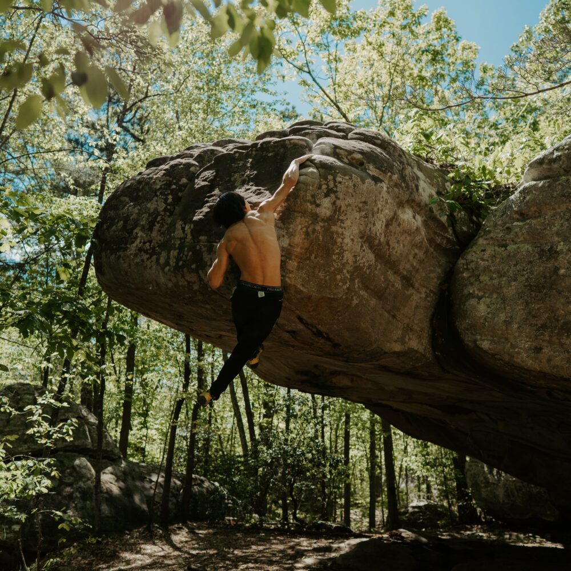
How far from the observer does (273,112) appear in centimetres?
2028

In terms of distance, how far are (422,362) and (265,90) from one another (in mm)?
16031

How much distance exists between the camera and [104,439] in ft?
47.4

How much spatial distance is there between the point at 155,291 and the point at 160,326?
1407cm

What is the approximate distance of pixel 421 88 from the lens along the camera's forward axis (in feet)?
59.2

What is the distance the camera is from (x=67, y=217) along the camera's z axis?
644 centimetres

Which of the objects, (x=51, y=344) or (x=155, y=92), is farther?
(x=155, y=92)

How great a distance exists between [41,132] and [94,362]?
31.7 feet

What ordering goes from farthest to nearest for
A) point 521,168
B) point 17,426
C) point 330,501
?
point 330,501
point 17,426
point 521,168

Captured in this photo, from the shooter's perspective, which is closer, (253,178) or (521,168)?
(253,178)

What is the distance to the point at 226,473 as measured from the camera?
54.3 feet

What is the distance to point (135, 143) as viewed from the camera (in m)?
20.9

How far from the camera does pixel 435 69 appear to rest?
65.0 feet

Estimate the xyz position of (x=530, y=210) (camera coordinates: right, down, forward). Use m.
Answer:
(2.92, -0.89, 6.23)

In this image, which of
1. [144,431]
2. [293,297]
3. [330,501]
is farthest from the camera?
[144,431]

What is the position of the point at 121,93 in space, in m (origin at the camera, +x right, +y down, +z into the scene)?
(-0.76, -0.90, 2.44)

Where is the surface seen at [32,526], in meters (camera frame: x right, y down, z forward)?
(-5.42, 5.15, 11.20)

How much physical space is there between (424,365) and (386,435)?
1001cm

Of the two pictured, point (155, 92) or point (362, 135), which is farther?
point (155, 92)

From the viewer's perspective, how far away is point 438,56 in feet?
64.8

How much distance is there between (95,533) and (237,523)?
4.41m

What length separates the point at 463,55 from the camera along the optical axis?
20953mm

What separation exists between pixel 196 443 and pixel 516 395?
512 inches
